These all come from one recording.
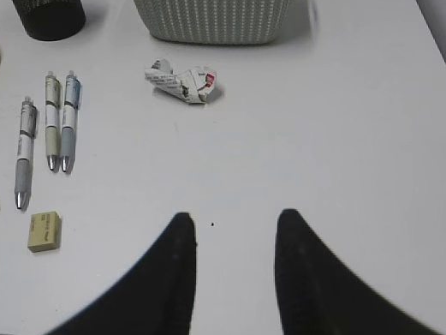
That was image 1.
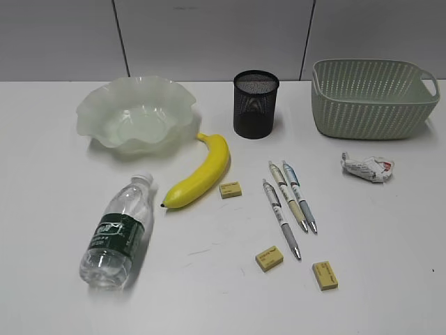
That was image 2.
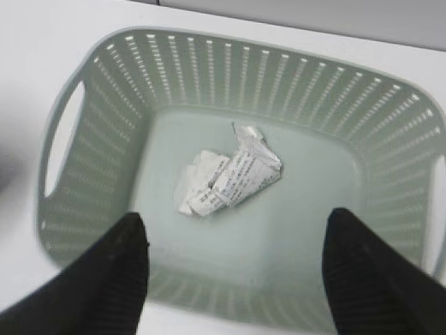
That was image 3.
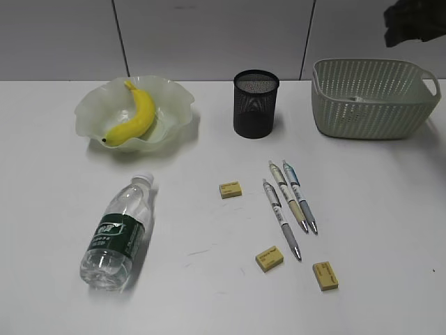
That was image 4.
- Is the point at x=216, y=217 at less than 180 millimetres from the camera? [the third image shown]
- No.
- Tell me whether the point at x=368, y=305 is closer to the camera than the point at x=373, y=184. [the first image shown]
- Yes.
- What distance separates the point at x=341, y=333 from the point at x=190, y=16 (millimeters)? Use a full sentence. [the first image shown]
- The real-world distance between the point at x=341, y=333 and the point at x=190, y=16 is approximately 455 millimetres.
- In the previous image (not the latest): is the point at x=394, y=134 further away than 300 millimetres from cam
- No.
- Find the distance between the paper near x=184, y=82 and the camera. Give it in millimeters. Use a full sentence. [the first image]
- The paper near x=184, y=82 lies at roughly 441 millimetres from the camera.
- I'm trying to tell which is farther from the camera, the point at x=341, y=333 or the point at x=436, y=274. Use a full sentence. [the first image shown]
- Between the point at x=341, y=333 and the point at x=436, y=274, the more distant from the lens is the point at x=436, y=274.
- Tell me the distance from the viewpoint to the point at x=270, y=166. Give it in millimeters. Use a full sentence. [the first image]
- The z-distance from the camera to the point at x=270, y=166 is 401 millimetres.
